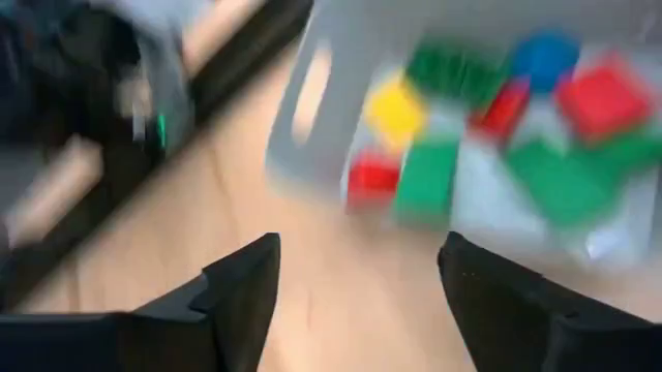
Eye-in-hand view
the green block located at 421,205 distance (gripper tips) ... 10.0 cm.
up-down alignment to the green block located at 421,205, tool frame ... Down by 2.4 cm.
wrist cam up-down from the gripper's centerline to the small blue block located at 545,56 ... Up by 5.9 cm.
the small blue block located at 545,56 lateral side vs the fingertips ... Right.
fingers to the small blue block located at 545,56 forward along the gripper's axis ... 11.6 cm.
